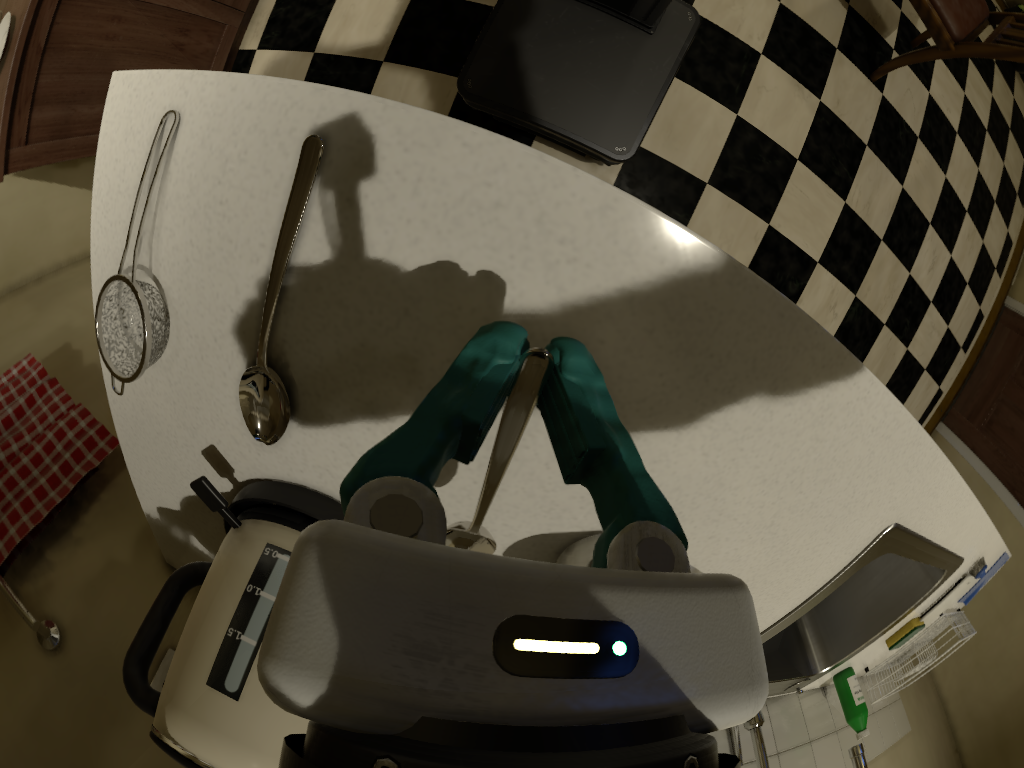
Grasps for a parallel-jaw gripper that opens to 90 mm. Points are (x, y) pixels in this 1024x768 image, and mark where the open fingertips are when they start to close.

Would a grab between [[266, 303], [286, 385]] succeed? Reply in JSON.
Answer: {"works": false, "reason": "finger_hits_object"}

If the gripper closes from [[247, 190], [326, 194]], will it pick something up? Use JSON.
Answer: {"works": false, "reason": "slips"}

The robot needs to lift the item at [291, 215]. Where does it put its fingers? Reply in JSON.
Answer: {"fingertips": [[260, 279], [304, 293]]}

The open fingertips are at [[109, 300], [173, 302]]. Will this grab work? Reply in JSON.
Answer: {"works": true}

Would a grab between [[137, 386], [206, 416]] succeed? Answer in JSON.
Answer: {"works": false, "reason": "slips"}

